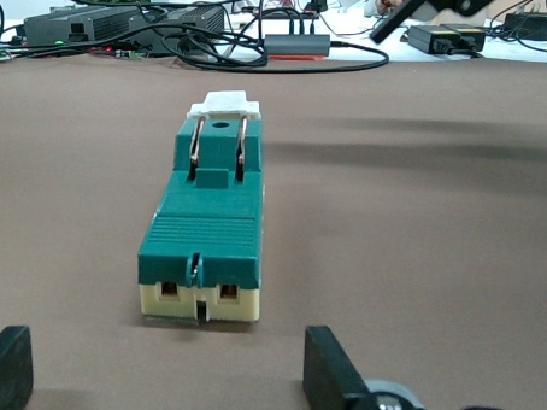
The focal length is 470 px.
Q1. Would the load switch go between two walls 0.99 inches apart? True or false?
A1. false

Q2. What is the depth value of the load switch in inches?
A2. 7.1 inches

